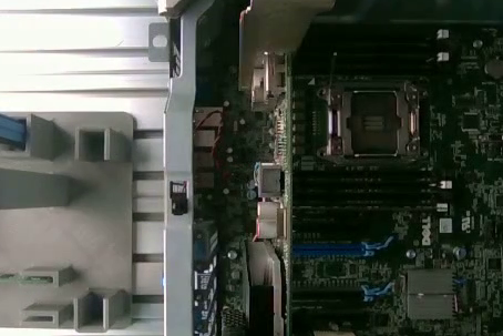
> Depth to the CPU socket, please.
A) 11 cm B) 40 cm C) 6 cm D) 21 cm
B
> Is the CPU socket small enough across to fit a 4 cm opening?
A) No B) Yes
A
